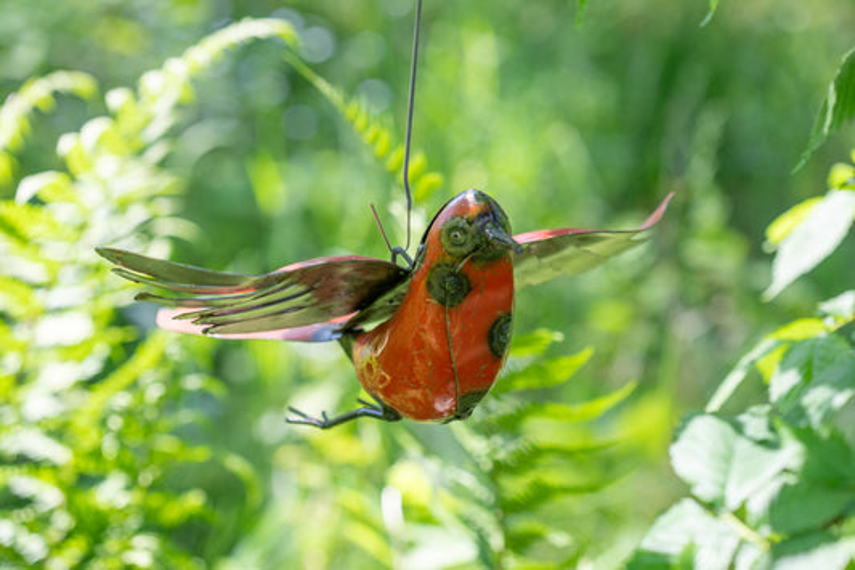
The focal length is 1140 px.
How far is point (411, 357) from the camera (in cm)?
53.9
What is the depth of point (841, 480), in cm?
53.2
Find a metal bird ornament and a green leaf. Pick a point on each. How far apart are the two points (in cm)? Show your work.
Metal bird ornament: pixel (392, 305), depth: about 56.8 cm
Green leaf: pixel (727, 460), depth: about 57.7 cm
Gap across the image: about 18.6 cm
Depth gap = 57.7 - 56.8 = 0.9 cm
Straight-line distance = sqrt(gap across the image^2 + depth gap^2) = sqrt(18.6^2 + 0.9^2) = 18.6 cm
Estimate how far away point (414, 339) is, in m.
0.54
